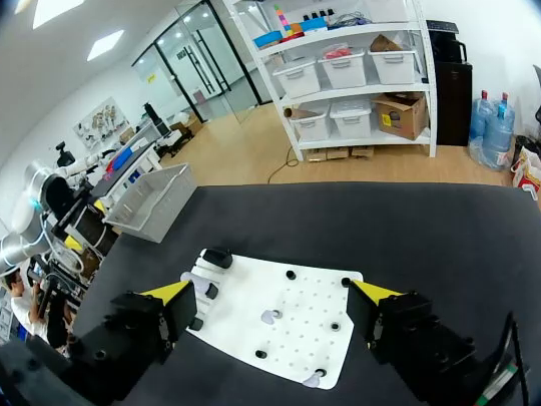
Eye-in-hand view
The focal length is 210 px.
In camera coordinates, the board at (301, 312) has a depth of 0.247 m.
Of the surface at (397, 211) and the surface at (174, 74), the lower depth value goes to the surface at (397, 211).
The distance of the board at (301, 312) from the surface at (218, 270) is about 0.168 m.
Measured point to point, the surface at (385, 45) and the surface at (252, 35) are 0.970 m apart.
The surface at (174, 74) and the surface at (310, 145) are 3.498 m apart.
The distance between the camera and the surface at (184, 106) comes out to 3.921 m.
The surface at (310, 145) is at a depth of 1.694 m.
